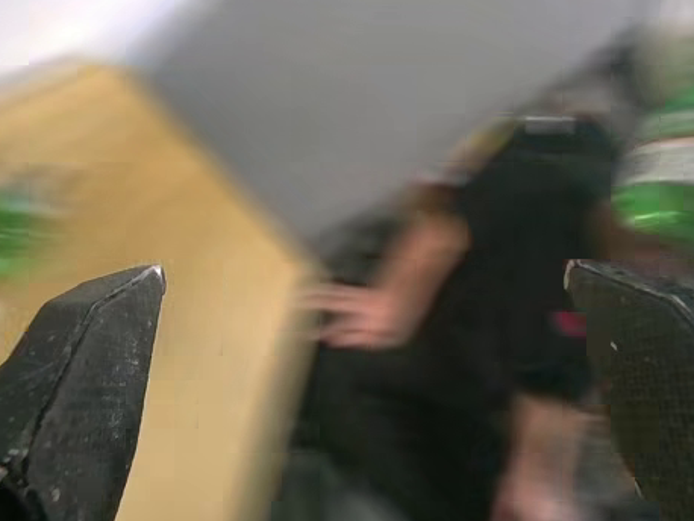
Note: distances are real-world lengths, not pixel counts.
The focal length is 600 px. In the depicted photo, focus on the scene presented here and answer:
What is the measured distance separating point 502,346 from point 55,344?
806 mm

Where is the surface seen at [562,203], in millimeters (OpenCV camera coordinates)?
(283, -76, 807)

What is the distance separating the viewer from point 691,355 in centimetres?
7.5

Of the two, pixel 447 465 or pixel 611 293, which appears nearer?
pixel 611 293

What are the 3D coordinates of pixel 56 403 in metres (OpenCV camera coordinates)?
(-0.031, 0.015, 0.063)

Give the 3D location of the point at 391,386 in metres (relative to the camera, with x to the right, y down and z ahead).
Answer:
(0.062, 0.181, 0.883)

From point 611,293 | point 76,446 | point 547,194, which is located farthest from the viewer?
point 547,194

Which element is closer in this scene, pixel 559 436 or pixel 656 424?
pixel 656 424

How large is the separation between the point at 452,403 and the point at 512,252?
228mm

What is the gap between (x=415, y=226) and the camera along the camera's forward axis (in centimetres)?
86.5

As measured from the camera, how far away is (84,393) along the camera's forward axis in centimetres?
6.9

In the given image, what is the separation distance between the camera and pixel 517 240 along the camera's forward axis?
825mm

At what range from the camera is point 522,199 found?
32.31 inches

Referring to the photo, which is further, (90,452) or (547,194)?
(547,194)

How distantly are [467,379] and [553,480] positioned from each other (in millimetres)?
172

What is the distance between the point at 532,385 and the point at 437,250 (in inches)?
8.66

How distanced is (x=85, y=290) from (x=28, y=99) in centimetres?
40.0

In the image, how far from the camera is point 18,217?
0.952 ft

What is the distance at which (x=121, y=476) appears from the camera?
7.9 cm

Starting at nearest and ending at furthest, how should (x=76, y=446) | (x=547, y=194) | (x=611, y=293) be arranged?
(x=76, y=446), (x=611, y=293), (x=547, y=194)

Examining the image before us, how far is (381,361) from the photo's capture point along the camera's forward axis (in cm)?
88.7

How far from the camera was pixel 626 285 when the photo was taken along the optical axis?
9.1 centimetres
